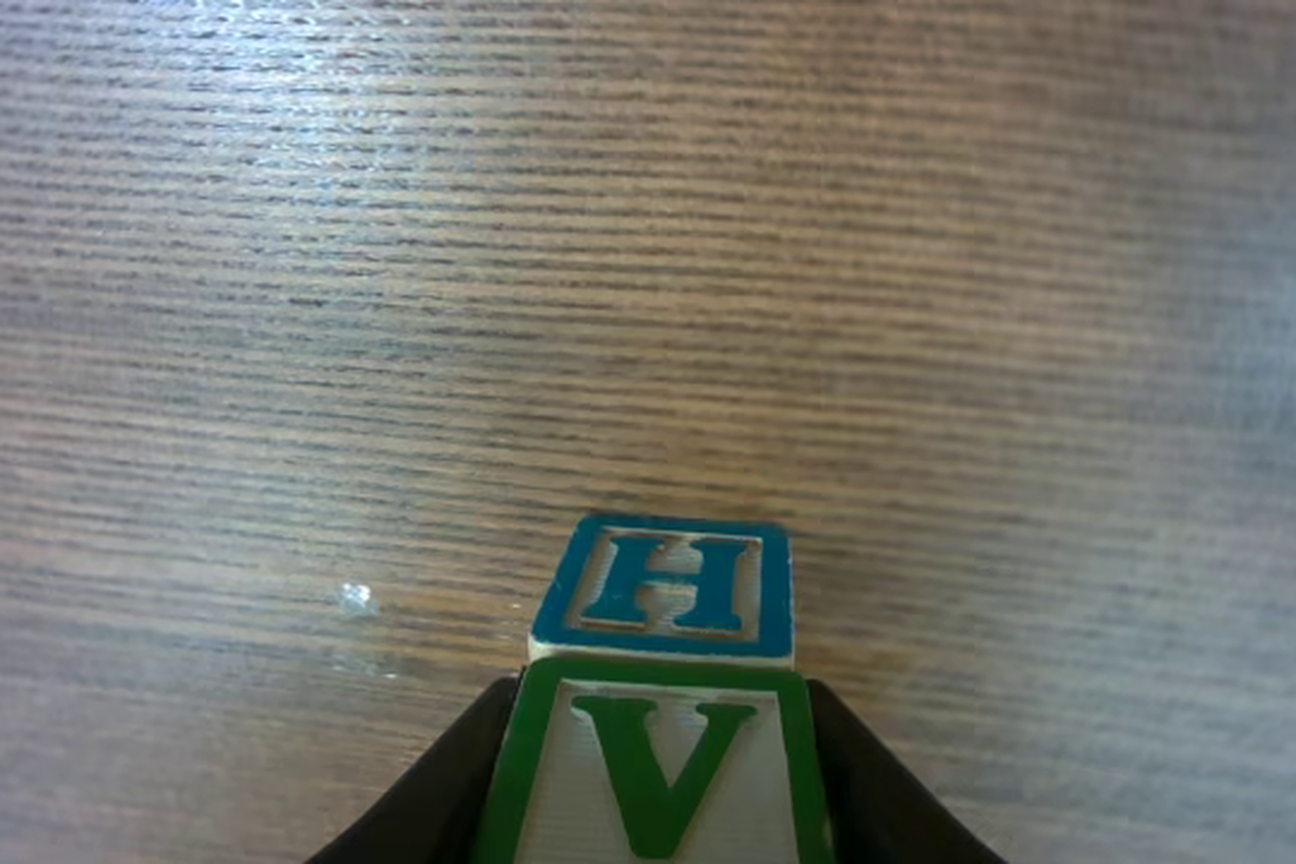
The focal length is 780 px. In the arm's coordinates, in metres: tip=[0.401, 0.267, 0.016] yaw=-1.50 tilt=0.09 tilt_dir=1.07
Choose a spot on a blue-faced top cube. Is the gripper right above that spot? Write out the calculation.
Blue-faced top cube: pixel (670, 589)
Going straight down, the gripper lands at: (673, 598)
Gap right in the image ≈ 0.001 m
Gap up in the image ≈ 0.015 m
Image right, in the arm's axes = (cos(yaw), sin(yaw)) = (cos(-1.50), sin(-1.50)) = (0.071, -0.997)
Image up, in the arm's axes = (-sin(yaw), cos(yaw)) = (0.997, 0.071)
Move = gap right × image right + gap up × image up = 0.001 × (0.071, -0.997) + 0.015 × (0.997, 0.071) = (0.015, 0.000) m
New position = tip + move = (0.401, 0.267) + (0.015, 0.000) = (0.416, 0.267) m
Distance to move = √(0.015² + 0.000²) = 0.015 m
Lined up (within 0.02 m)? 0.015 < 0.02, so yes
